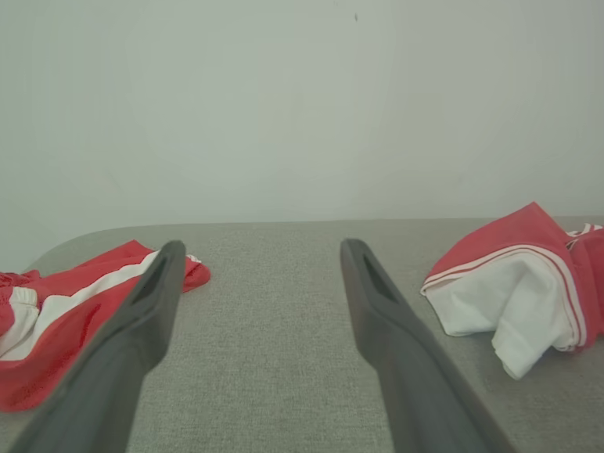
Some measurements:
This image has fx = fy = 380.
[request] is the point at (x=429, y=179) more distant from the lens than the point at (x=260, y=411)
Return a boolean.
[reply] true
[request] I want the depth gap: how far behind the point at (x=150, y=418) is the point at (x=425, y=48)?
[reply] 35.8 centimeters behind.
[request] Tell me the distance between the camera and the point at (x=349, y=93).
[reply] Approximately 60.5 centimeters.
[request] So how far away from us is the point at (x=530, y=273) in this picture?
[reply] Somewhere near 26.1 centimeters.
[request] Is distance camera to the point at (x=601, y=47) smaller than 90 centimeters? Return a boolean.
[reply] true
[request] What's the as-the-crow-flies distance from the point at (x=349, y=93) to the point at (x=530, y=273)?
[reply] My estimate is 42.4 centimeters.
